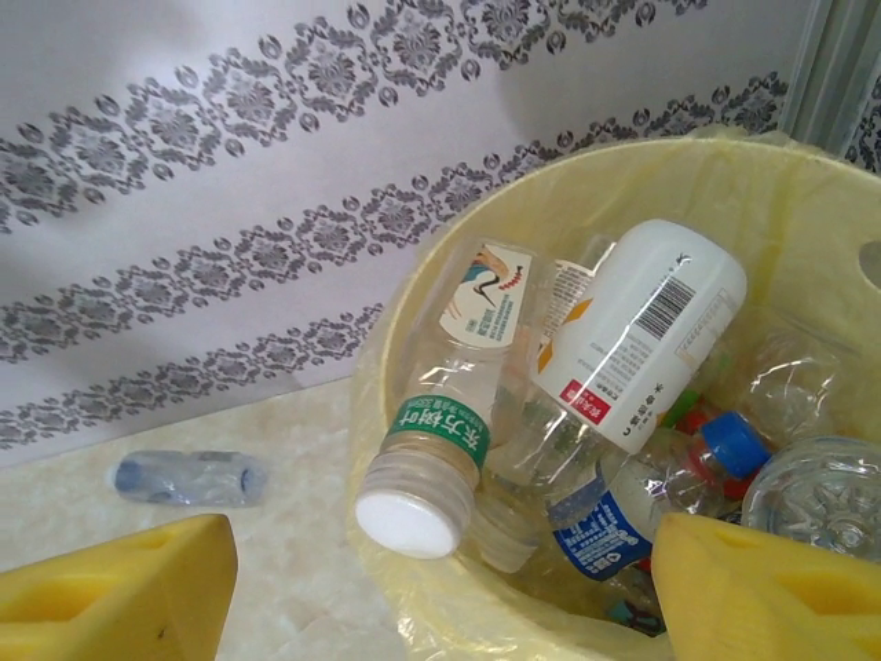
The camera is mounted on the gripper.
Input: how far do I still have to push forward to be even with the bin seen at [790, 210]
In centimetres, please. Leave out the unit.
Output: 21.8
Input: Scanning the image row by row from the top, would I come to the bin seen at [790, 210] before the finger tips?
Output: yes
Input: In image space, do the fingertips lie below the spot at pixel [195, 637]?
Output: no
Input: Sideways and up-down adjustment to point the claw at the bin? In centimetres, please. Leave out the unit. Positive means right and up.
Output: +18.7, +0.9
